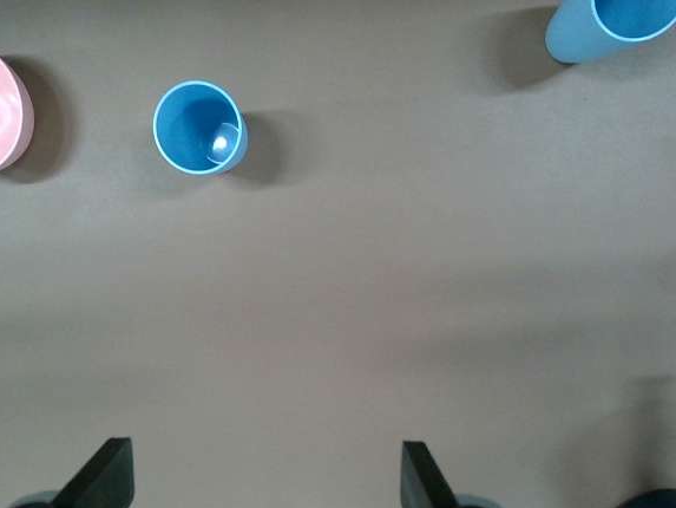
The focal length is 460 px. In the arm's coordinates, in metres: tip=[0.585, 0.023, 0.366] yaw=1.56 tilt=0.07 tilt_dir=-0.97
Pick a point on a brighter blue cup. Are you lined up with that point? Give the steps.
Brighter blue cup: pixel (199, 127)
Going straight down, the gripper lands at: (306, 287)
Gap right in the image ≈ -0.109 m
Gap up in the image ≈ 0.176 m
Image right, in the arm's axes = (cos(yaw), sin(yaw)) = (cos(1.56), sin(1.56)) = (0.011, 1.000)
Image up, in the arm's axes = (-sin(yaw), cos(yaw)) = (-1.000, 0.011)
Move = gap right × image right + gap up × image up = -0.109 × (0.011, 1.000) + 0.176 × (-1.000, 0.011) = (-0.177, -0.107) m
New position = tip + move = (0.585, 0.023) + (-0.177, -0.107) = (0.408, -0.084) m
Distance to move = √((-0.177)² + (-0.107)²) = 0.207 m
Lined up (within 0.02 m)? 0.207 ≥ 0.02, so no
